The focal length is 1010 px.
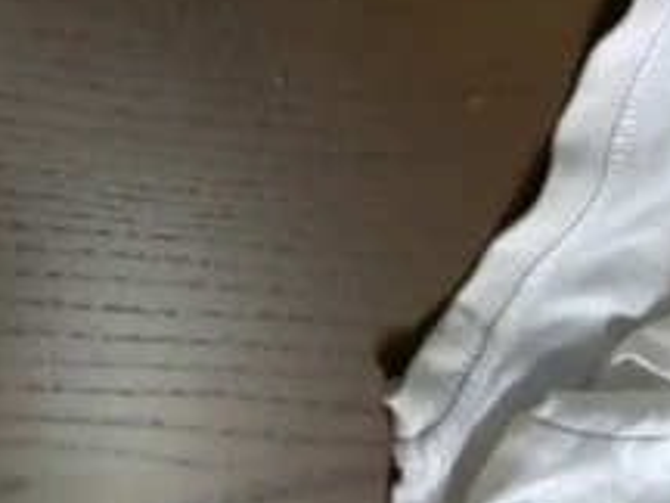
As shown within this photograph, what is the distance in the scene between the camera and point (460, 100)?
21.9 centimetres

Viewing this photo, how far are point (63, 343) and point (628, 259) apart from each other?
13.2 cm

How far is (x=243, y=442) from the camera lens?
0.249 m

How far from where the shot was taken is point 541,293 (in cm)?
24.2

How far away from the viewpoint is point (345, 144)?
217mm

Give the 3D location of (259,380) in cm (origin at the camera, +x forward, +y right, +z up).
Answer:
(24.1, -1.7, -2.9)

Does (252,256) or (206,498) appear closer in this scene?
(252,256)

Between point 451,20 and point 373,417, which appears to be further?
point 373,417

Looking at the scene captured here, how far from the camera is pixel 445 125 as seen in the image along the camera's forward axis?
0.221m

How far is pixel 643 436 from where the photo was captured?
251 mm

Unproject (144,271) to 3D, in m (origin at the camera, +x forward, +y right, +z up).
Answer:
(0.219, -0.041, -0.004)

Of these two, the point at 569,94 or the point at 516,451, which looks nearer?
the point at 569,94

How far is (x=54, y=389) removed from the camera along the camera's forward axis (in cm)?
22.7

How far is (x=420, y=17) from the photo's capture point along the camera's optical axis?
8.14 inches

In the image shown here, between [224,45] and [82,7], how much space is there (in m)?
0.028

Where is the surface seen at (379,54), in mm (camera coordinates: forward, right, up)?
(208, 10, 41)

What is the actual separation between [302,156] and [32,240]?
5.8 cm

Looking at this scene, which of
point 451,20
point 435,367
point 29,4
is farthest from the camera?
point 435,367

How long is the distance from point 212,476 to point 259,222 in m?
0.069

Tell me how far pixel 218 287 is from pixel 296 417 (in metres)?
0.043

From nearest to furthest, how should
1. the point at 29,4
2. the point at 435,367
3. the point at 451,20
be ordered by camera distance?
the point at 29,4 → the point at 451,20 → the point at 435,367

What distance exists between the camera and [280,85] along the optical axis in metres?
0.206

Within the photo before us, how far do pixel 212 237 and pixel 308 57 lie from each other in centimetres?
4.5
